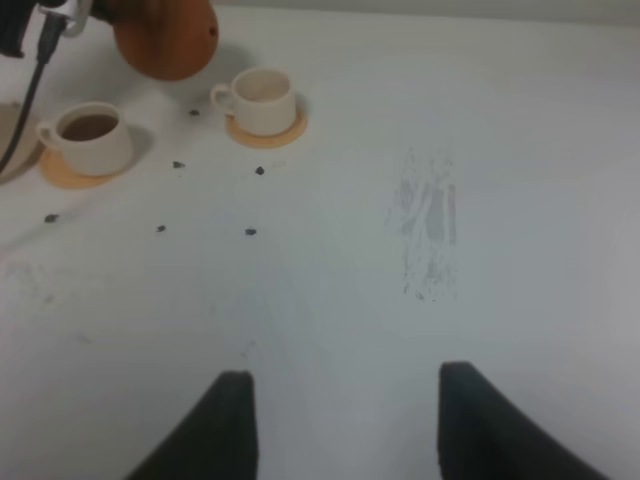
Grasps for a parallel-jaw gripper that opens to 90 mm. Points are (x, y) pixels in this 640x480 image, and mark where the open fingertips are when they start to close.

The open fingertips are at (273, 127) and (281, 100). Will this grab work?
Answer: No

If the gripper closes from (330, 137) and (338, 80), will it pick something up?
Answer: No

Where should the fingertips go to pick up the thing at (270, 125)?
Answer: [[204, 110], [302, 104]]

